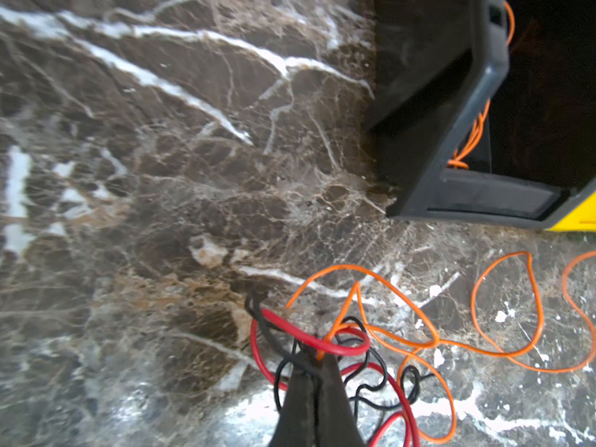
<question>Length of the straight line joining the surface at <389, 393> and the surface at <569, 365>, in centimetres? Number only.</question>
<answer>17.5</answer>
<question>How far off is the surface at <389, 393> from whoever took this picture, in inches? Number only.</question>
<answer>5.6</answer>
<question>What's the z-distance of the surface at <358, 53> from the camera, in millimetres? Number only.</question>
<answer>156</answer>
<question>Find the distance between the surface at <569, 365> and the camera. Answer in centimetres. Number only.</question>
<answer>18.9</answer>
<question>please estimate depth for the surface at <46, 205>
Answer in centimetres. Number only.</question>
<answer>10.6</answer>
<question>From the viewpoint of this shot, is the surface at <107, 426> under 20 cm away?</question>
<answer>yep</answer>
